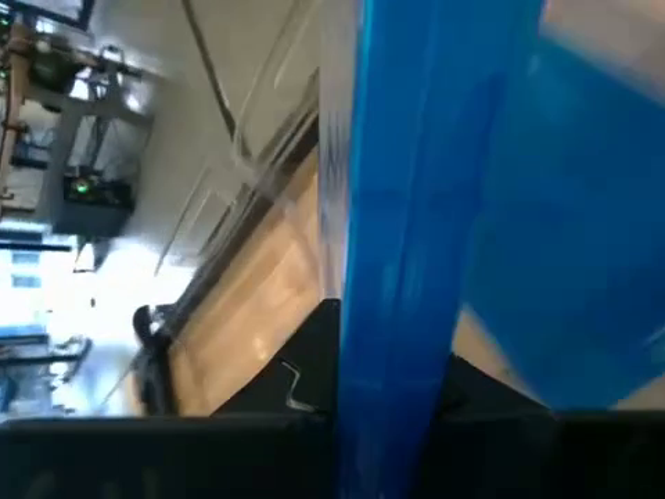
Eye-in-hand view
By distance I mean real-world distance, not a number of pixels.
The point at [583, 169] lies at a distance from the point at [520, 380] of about 4.6 in.
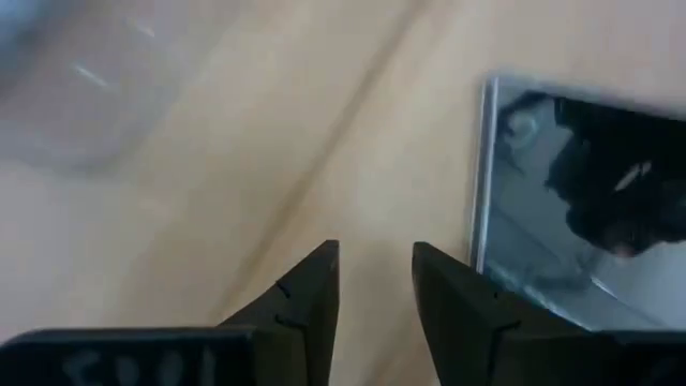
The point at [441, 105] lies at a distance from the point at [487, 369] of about 3.9 in.
